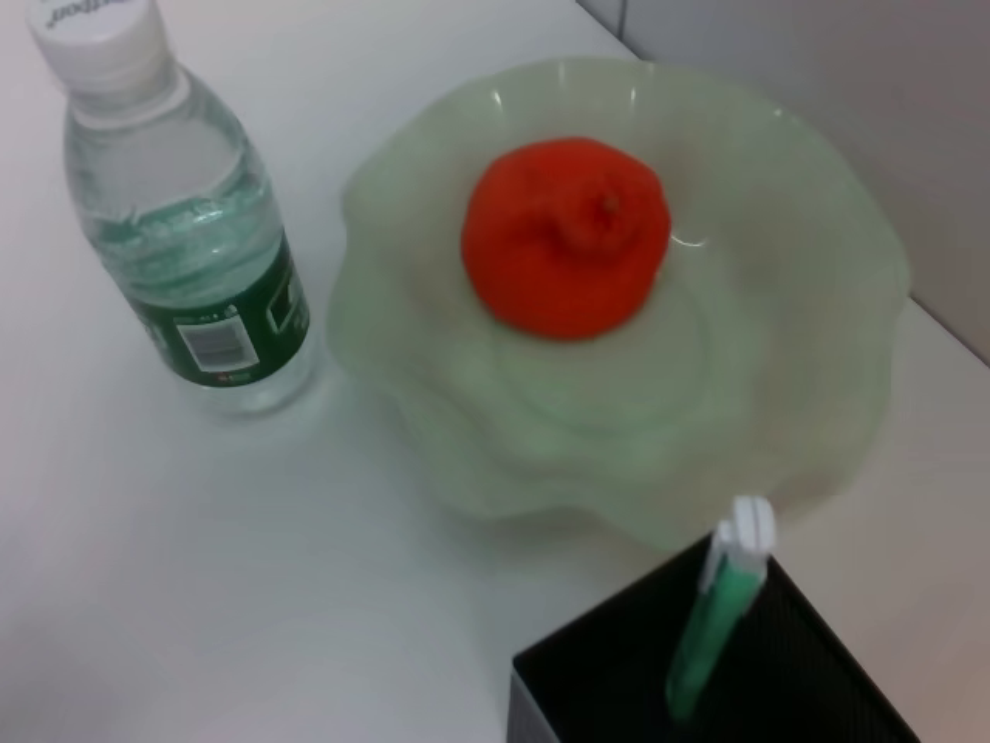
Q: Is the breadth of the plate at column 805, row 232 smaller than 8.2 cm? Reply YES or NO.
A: NO.
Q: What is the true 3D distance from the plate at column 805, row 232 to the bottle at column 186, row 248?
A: About 23.5 cm.
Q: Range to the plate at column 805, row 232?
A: About 37.7 cm.
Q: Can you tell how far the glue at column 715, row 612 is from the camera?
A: About 23.9 cm.
